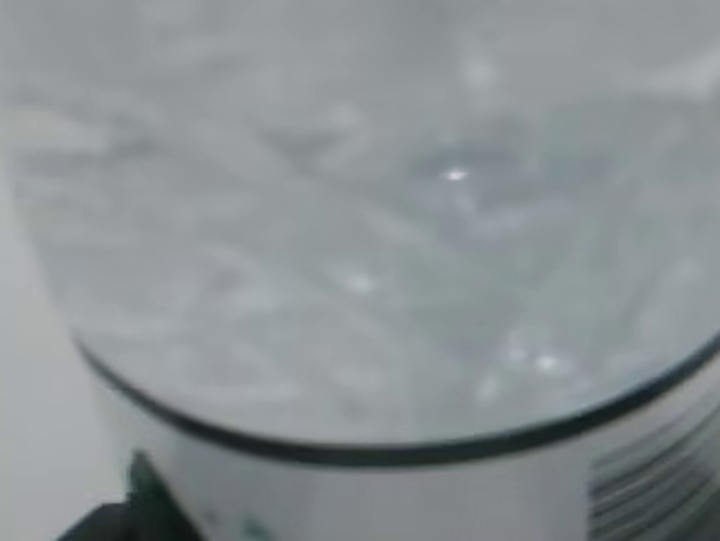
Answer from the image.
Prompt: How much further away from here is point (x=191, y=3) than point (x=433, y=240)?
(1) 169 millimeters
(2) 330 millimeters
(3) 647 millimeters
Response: 1

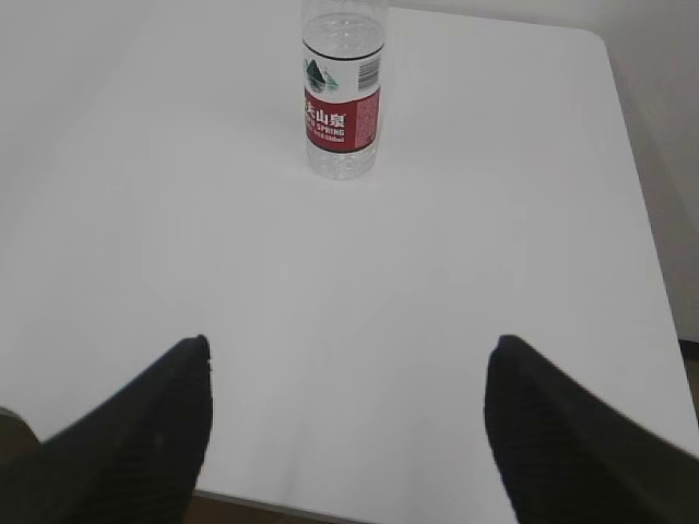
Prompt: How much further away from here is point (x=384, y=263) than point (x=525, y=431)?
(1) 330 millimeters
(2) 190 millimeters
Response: 1

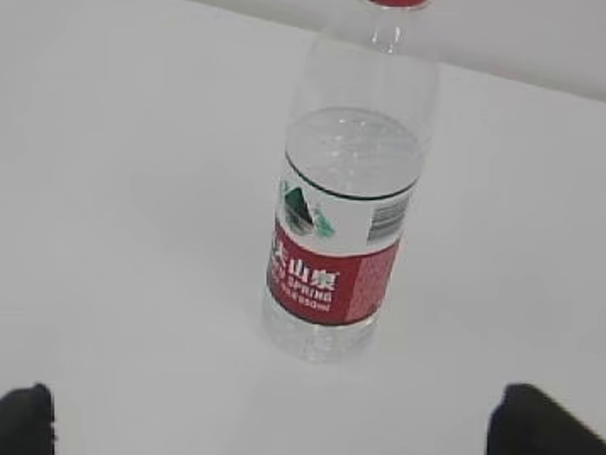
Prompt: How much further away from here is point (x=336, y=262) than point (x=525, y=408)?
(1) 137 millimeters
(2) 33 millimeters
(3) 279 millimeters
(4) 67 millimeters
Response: 3

